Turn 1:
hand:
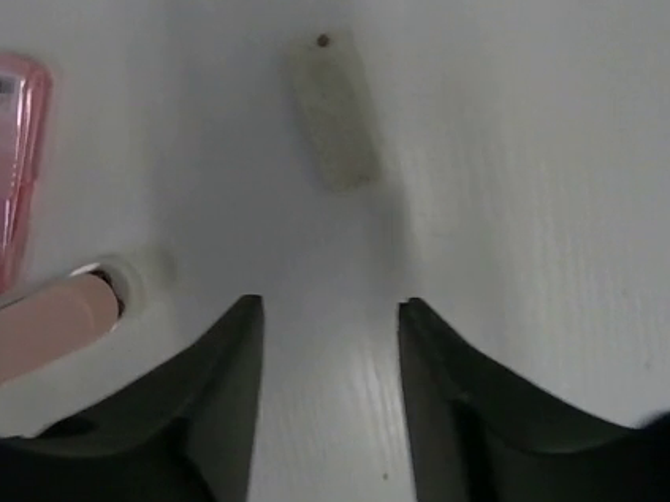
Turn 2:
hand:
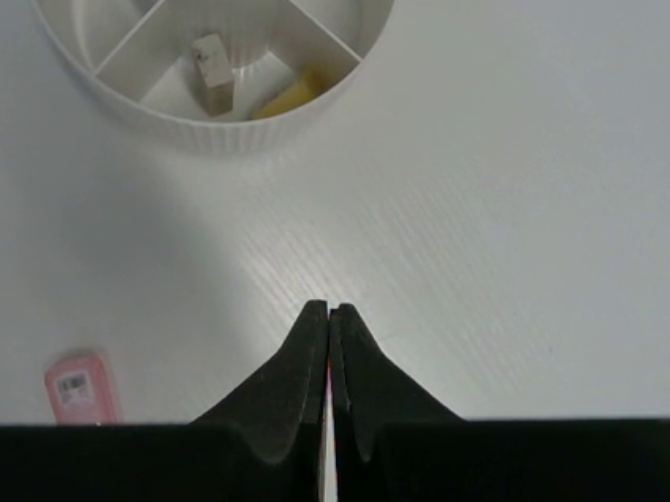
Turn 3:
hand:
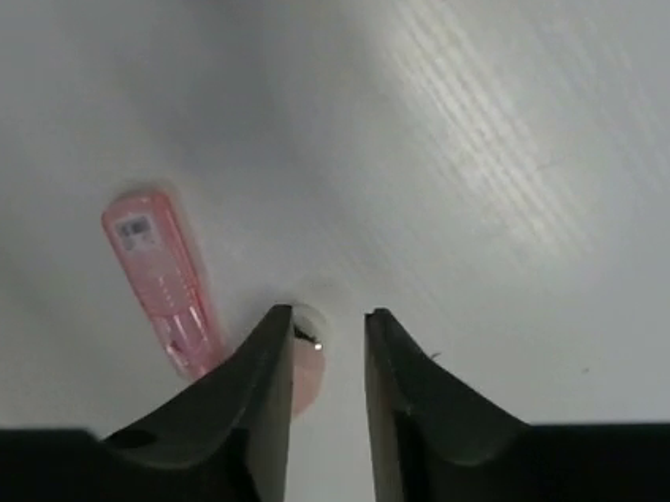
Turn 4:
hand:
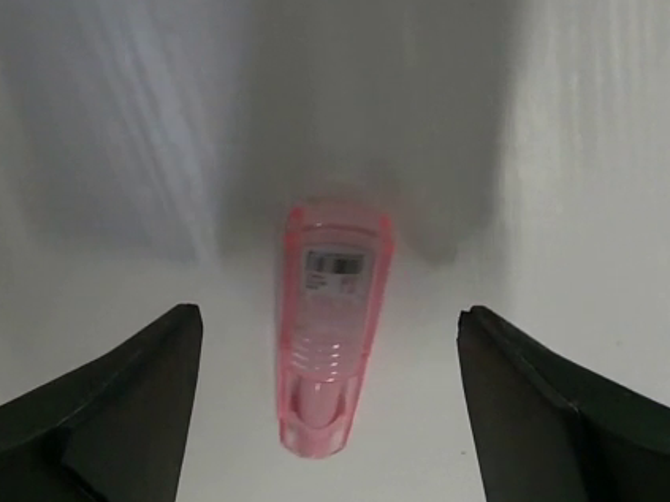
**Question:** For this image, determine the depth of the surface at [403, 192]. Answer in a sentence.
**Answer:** Its depth is about 150 millimetres.

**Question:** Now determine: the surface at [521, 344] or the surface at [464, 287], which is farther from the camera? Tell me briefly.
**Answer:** Looks like the surface at [464, 287].

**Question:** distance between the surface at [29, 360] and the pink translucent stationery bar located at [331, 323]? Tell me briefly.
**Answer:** Somewhere around 92 millimetres.

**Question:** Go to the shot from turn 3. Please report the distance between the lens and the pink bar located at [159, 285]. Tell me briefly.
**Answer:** 245 millimetres from the camera.

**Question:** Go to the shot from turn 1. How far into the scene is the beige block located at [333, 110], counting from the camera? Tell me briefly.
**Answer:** Depth: 212 millimetres.

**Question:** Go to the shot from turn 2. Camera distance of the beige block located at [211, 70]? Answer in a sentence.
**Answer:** I'd say 255 millimetres.

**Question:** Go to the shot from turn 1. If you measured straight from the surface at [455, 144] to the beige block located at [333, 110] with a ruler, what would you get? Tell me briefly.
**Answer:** approx 44 millimetres

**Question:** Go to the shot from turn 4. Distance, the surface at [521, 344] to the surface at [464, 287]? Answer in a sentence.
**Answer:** The distance is about 51 millimetres.

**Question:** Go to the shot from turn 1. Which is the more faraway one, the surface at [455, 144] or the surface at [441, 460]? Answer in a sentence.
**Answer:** It's the surface at [455, 144].

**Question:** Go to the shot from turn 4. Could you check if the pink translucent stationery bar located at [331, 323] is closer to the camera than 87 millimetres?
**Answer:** No.

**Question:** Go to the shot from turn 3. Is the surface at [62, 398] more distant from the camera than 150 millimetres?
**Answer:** Yes.

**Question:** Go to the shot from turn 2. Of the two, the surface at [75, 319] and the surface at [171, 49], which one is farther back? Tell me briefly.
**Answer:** The surface at [75, 319], I'd say.

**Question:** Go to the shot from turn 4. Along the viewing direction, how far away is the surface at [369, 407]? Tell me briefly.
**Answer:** 188 millimetres, roughly.

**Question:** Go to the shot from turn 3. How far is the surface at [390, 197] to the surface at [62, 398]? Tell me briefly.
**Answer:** approx 171 millimetres

